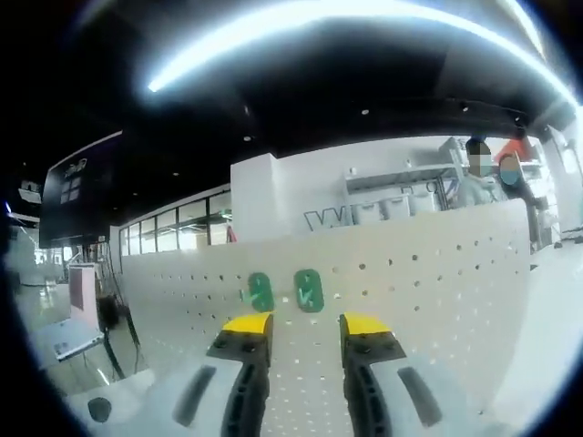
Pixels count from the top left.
<question>Of the pegboard at pixel [428, 273] and the surface at [199, 232], which one is farther from the camera?</question>
<answer>The surface at [199, 232]</answer>
<question>Are the camera and the surface at [414, 261] separated by more than 22cm?</question>
<answer>No</answer>
<question>Is the surface at [399, 169] set back farther from the camera than the surface at [149, 235]?</question>
<answer>No</answer>
<question>hey which is further back, the surface at [239, 299] or the surface at [403, 128]</question>
<answer>The surface at [403, 128]</answer>
<question>dist the pegboard at pixel [428, 273] to the surface at [199, 232] (cm)?</question>
<answer>438cm</answer>
<question>Would you say the surface at [312, 219] sits under 100cm away from the camera?</question>
<answer>No</answer>
<question>What's the as-the-crow-flies distance from the surface at [399, 169] to the surface at [312, 219] (cm)?</question>
<answer>136cm</answer>
